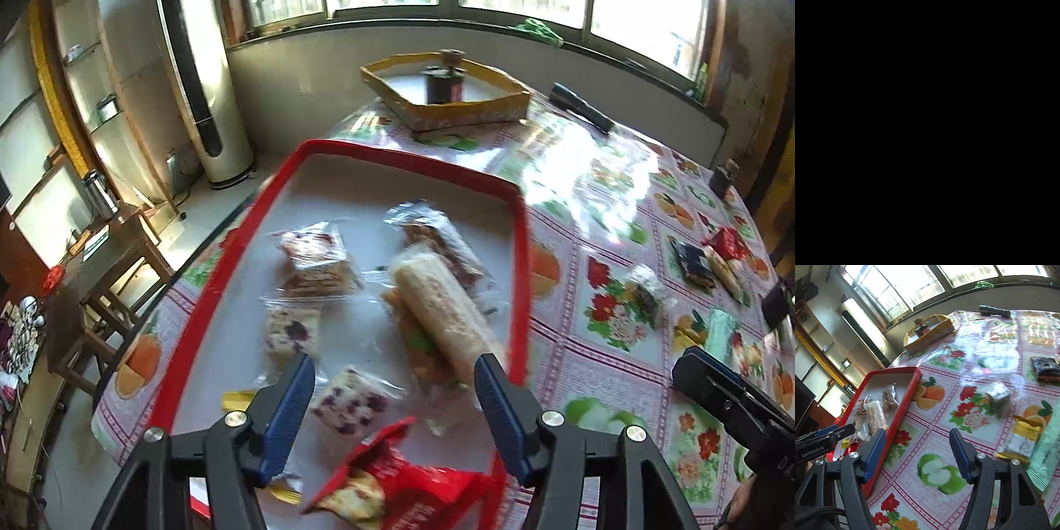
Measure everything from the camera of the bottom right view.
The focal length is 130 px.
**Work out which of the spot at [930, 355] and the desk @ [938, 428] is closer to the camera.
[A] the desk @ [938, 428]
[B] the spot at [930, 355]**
A

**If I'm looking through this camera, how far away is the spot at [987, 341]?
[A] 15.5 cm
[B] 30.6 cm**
B

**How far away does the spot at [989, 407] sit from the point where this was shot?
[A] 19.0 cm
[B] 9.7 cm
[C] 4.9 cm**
A

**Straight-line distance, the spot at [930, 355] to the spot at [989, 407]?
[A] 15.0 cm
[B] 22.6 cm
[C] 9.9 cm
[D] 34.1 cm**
B

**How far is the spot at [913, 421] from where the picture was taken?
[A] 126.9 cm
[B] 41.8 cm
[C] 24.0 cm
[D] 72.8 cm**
C

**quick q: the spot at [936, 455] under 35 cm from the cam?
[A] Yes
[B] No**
A

